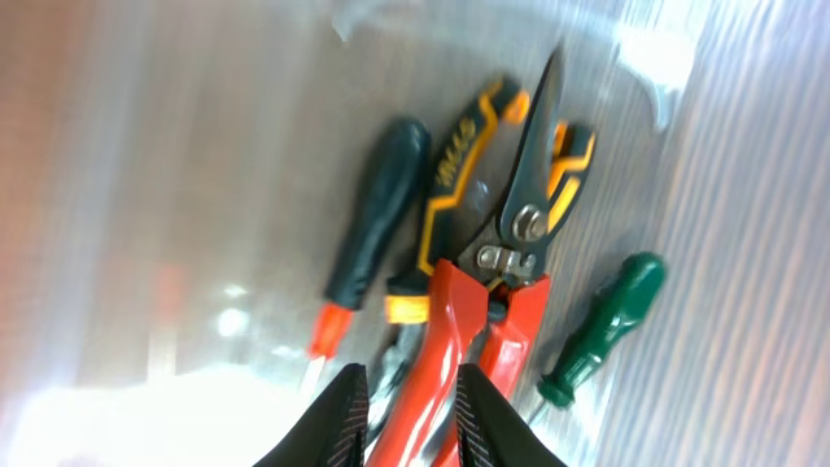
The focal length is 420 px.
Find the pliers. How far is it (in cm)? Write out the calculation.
Pixel: (488, 283)
Edge pixels: (420, 242), (549, 285)
Span in the image = sqrt((549 - 420)**2 + (285 - 242)**2) = 136 px
Actual span ~ 5.2 cm
Depth = focal length * actual span / span in the image = 420 * 5.2 / 136 = 16.1 cm
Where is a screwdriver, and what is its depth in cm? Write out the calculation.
Pixel: (624, 297)
Edge pixels: (542, 396), (660, 258)
Span in the image = sqrt((660 - 542)**2 + (396 - 258)**2) = 182 px
Actual span ~ 7.4 cm
Depth = focal length * actual span / span in the image = 420 * 7.4 / 182 = 17.1 cm
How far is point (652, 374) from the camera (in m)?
0.19
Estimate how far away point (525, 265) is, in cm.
15.1
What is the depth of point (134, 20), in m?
0.16
